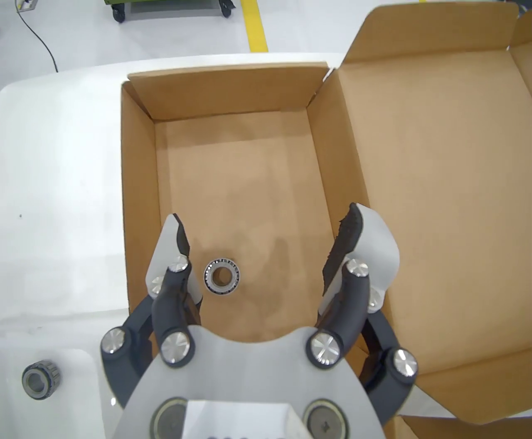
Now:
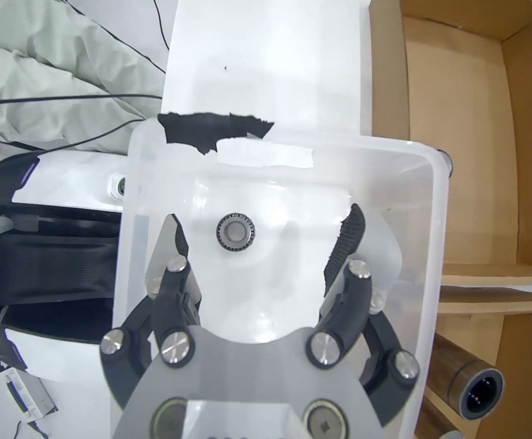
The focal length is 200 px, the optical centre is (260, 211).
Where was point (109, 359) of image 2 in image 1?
on the gripper
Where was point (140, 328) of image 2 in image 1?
on the gripper
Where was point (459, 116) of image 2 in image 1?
[256, 208]
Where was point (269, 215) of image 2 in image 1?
[73, 355]
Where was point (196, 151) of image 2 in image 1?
out of view
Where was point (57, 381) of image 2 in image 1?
out of view
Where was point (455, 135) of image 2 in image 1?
[252, 230]
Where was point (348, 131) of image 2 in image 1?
hidden
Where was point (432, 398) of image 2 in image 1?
out of view
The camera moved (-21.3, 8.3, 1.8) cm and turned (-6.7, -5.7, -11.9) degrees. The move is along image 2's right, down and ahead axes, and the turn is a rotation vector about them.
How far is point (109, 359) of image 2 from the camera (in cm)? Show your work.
Same point in image 1: it moves with the camera, so can't triangulate
Depth by eye ≈ 6.3 cm
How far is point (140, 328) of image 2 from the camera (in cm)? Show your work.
Same point in image 1: it moves with the camera, so can't triangulate
Depth by eye ≈ 7.6 cm
